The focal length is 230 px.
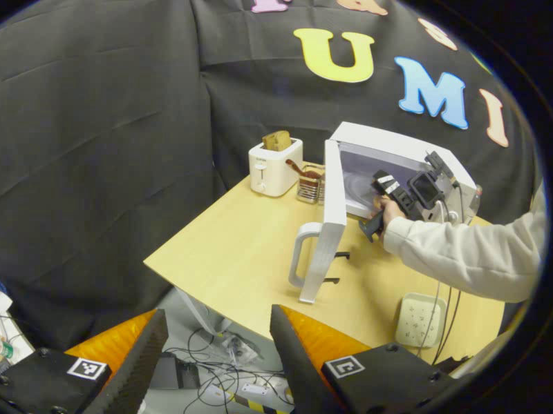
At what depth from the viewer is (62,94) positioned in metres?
0.370

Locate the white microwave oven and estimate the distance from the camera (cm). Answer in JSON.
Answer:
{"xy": [397, 153], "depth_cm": 53.7}

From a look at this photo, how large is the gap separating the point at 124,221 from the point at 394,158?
3.333 ft

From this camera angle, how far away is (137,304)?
2.969 feet

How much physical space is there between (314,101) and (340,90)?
0.148 metres

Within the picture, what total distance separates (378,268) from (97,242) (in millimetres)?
1007

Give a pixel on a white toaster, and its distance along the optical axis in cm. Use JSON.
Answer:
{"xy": [274, 165], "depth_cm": 73.4}

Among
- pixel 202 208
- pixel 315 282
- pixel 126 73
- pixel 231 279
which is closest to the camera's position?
pixel 315 282

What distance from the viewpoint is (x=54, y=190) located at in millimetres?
458

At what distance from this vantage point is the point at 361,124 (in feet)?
3.104

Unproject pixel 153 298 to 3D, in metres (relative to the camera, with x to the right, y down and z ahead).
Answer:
(-0.667, 0.598, 1.004)

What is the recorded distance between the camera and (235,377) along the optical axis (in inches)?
30.42

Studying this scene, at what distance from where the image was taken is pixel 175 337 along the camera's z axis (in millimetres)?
952

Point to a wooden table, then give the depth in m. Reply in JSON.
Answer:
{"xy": [238, 250], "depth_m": 0.586}

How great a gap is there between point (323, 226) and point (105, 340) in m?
0.283

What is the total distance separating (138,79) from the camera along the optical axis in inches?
24.44

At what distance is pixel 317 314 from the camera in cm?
43.0

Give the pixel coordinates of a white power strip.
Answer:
(419,319)

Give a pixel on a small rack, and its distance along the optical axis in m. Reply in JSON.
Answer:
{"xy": [307, 185], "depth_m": 0.772}

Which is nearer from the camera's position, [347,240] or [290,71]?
[347,240]

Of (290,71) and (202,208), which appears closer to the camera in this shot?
(290,71)

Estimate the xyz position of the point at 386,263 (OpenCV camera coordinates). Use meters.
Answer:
(0.327, 0.171, 0.563)
